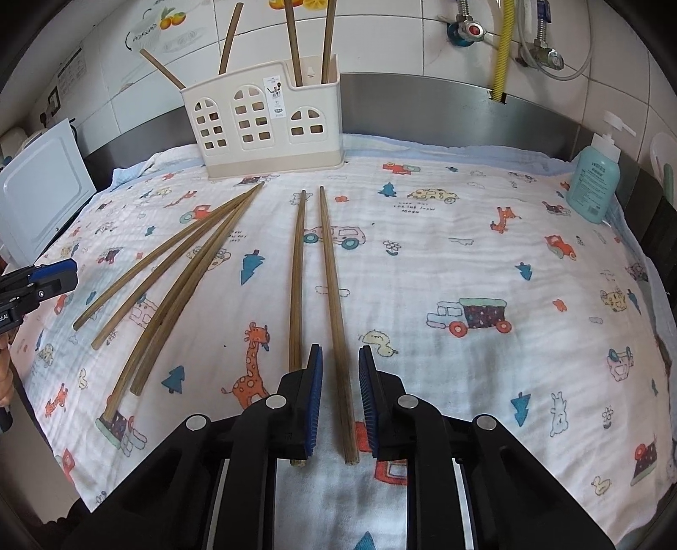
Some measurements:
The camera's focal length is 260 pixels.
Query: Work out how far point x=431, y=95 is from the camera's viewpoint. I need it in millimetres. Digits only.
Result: 291
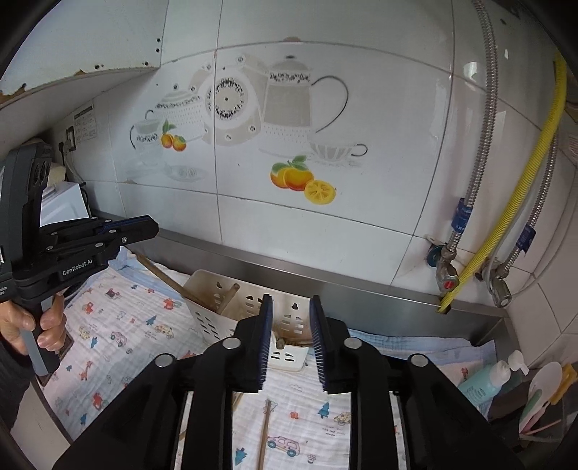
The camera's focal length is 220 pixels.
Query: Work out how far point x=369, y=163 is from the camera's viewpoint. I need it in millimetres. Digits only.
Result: 269
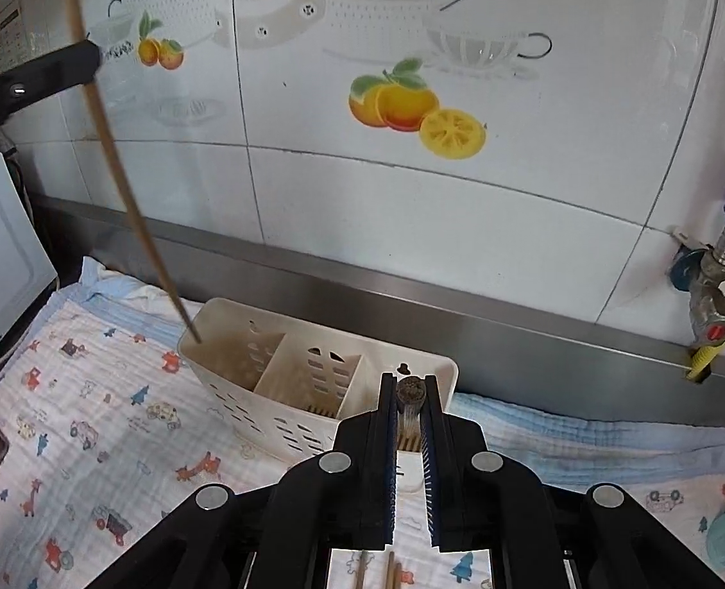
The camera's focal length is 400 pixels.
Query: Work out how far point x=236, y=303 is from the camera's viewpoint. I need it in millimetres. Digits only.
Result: 295
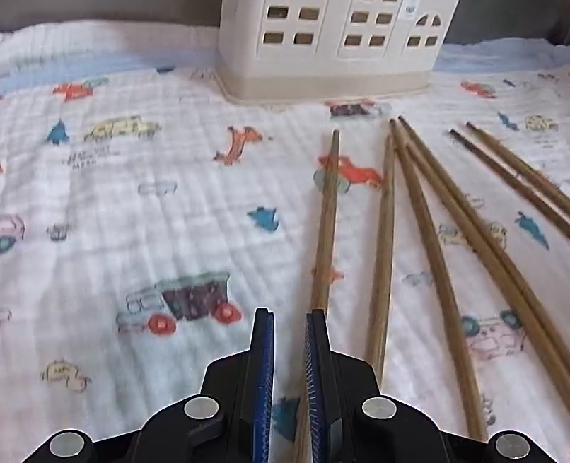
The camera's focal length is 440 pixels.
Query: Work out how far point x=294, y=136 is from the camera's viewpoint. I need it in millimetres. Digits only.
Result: 286
